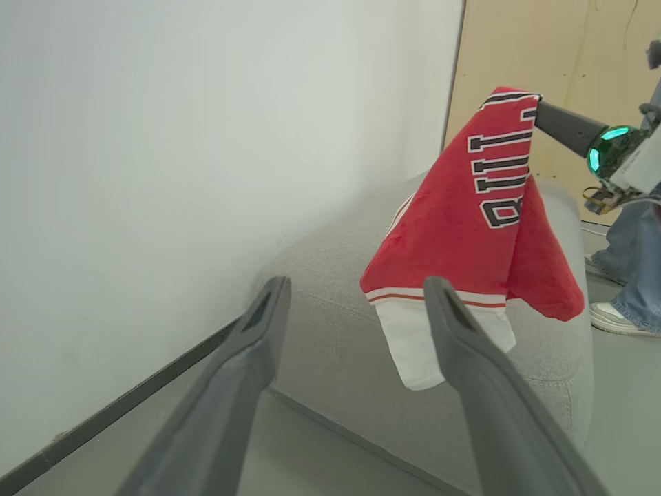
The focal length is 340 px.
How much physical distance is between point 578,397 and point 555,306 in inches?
7.26

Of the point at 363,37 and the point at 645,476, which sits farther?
the point at 363,37

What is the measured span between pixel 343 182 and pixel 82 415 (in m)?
1.01

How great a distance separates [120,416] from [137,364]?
0.12 m

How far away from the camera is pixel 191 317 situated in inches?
34.48

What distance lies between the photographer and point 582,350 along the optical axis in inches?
17.02

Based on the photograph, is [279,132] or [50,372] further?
[279,132]

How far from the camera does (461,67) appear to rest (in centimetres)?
171.0

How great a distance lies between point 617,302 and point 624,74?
1.16 m

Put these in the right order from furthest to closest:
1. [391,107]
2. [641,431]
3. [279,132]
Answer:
[391,107] > [279,132] > [641,431]

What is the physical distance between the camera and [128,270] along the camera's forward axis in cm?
71.3

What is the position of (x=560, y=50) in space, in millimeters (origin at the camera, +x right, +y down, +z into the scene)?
(1083, -941, 1470)

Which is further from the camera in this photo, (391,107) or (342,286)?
(391,107)

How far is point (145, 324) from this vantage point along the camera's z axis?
772 millimetres

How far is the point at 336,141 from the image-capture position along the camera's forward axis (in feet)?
3.88

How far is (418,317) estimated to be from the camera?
14.16 inches

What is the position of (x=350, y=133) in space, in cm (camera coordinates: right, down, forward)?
(7.5, -41.9, 124.0)

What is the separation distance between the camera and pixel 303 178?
1091mm

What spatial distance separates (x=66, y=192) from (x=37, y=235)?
83mm

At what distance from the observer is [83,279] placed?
647 millimetres

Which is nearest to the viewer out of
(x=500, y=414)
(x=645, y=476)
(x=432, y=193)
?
(x=500, y=414)

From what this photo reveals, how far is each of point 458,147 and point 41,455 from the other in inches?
35.67

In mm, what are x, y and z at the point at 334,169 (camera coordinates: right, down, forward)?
(16, -282, 1211)
